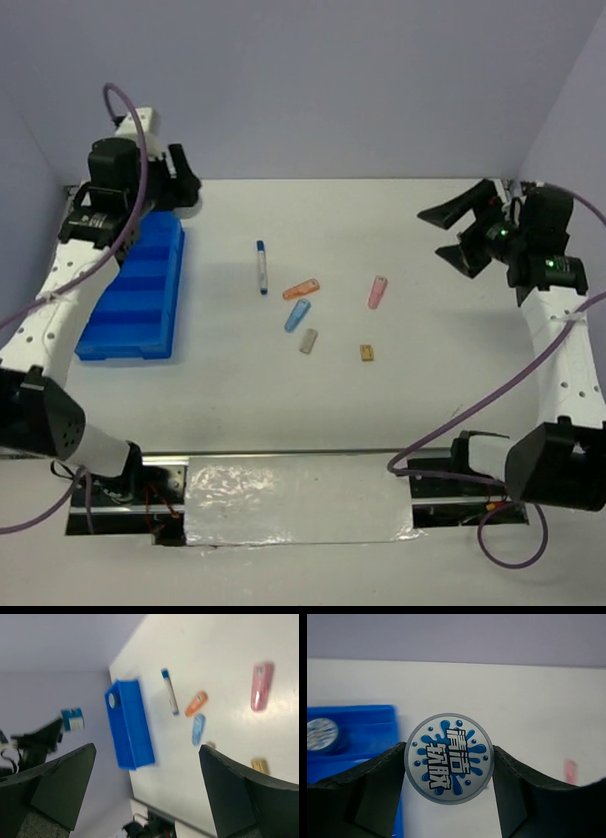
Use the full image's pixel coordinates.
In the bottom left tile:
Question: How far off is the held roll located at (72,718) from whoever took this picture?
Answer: roughly 49 cm

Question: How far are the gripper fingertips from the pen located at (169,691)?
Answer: roughly 42 cm

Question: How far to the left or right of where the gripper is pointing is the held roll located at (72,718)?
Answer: left by 21 cm

